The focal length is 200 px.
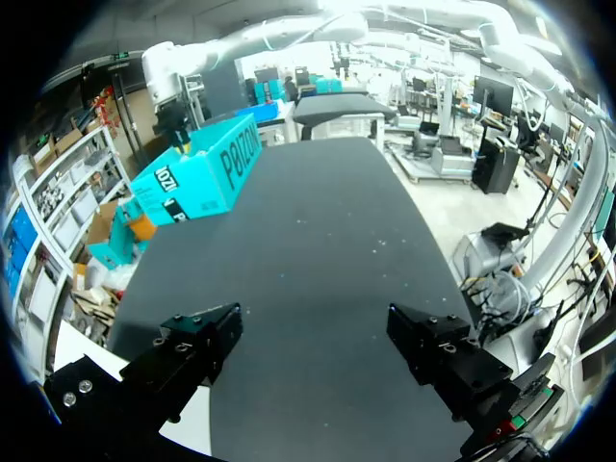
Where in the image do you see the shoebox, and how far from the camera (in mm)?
(208,173), 376 mm

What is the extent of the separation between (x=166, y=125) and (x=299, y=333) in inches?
23.36

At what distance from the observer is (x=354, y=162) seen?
0.558m

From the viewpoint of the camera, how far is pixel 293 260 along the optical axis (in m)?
0.334

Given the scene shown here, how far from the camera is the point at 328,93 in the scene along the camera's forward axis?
6.903 ft

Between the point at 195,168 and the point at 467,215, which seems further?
the point at 467,215

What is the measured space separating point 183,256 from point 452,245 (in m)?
1.475

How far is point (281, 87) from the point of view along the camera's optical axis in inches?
61.84

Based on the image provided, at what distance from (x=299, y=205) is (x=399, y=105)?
3.291 metres

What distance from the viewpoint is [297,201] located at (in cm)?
44.6

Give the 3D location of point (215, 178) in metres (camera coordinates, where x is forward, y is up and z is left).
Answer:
(0.389, 0.125, 0.211)

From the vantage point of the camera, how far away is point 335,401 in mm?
177

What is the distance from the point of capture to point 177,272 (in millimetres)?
342

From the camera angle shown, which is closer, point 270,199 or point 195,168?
point 195,168

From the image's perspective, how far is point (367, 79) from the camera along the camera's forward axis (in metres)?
3.032

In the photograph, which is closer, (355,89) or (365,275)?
(365,275)

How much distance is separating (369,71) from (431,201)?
10.550 feet

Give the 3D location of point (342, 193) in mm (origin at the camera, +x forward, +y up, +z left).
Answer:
(448, 96, -64)
